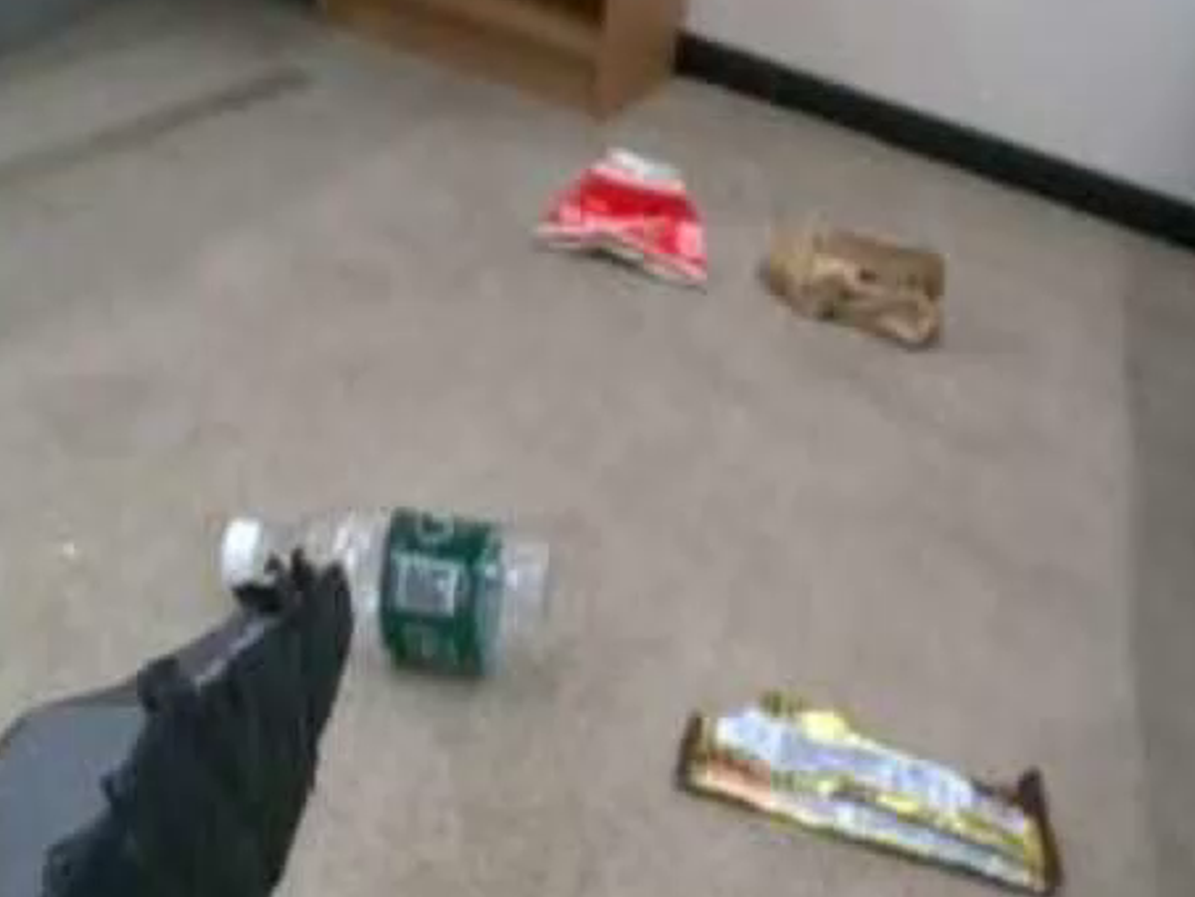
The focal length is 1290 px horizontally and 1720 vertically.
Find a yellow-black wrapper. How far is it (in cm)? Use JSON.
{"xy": [869, 792], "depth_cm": 71.5}
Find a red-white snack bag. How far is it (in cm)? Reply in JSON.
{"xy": [626, 217], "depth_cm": 127.0}
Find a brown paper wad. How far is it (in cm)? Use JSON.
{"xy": [856, 280], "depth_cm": 126.0}
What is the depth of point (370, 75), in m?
1.520
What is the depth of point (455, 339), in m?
1.036
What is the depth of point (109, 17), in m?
1.448
